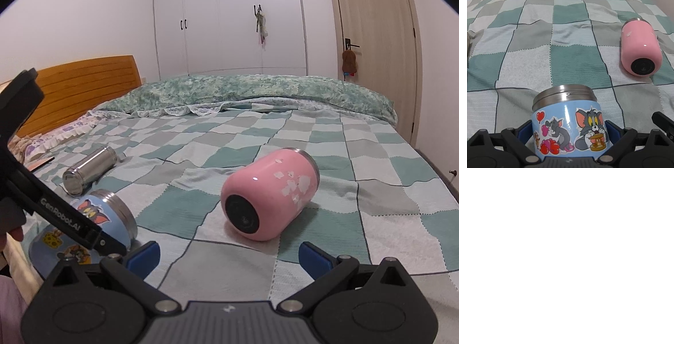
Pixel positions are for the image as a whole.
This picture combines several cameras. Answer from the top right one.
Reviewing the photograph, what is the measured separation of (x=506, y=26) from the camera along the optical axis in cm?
28.3

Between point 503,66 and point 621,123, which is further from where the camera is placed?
point 503,66

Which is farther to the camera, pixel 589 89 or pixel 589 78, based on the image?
pixel 589 78

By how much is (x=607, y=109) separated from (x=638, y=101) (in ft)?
0.205

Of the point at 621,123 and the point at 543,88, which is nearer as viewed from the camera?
the point at 621,123

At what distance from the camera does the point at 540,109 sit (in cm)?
11.2

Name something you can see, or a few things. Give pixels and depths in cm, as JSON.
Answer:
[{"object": "bed", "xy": [570, 49], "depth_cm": 24.9}]

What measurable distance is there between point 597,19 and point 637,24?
0.136 metres

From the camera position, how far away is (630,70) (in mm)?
215

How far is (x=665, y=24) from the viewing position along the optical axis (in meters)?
0.353

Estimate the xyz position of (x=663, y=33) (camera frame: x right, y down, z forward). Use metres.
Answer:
(0.314, -0.176, 0.320)

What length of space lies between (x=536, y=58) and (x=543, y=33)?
7.6cm

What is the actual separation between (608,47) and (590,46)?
0.040 m

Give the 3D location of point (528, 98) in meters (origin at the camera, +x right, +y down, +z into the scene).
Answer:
(-0.063, 0.021, 0.182)

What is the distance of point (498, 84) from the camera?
0.186 m

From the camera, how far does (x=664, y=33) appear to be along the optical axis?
0.323m

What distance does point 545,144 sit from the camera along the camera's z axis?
0.096m

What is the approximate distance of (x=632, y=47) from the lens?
18.8 cm
